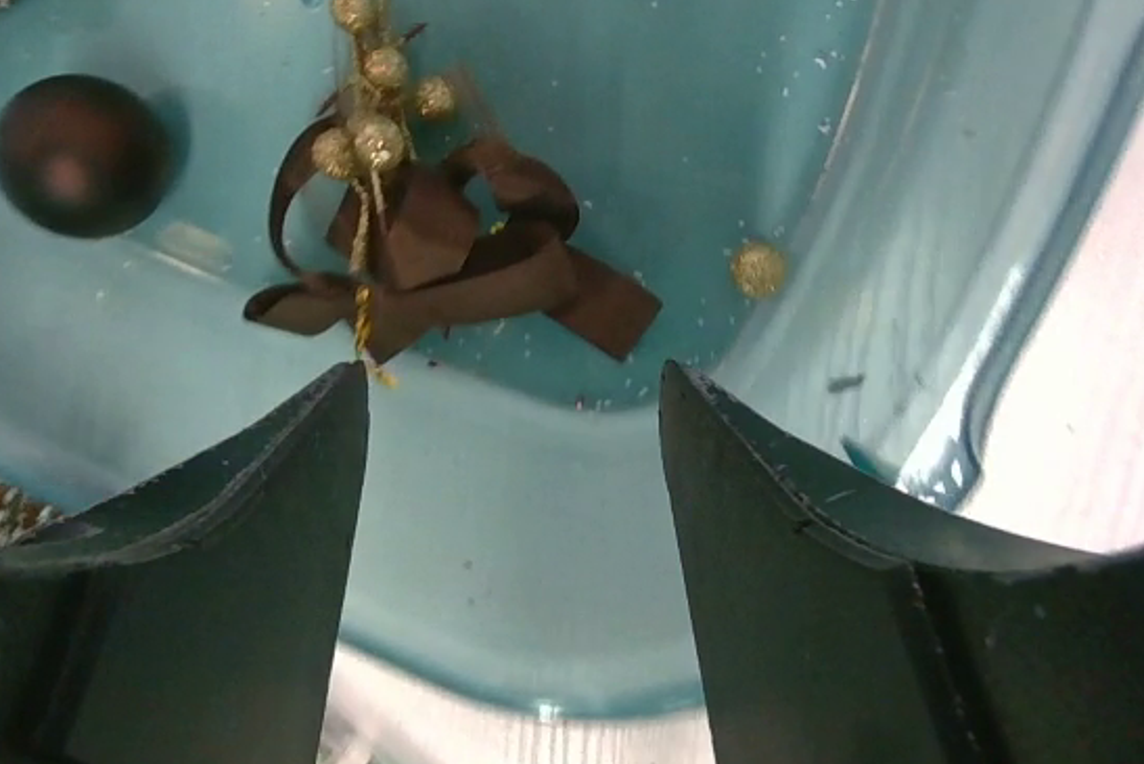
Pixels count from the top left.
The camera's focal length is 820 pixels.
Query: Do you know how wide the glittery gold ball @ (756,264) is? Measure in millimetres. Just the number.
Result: 14
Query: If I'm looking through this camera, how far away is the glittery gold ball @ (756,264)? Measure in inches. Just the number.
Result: 8.1
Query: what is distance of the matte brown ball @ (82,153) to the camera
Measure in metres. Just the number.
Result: 0.220
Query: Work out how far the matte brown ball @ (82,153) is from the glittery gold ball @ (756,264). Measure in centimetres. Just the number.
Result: 18.1
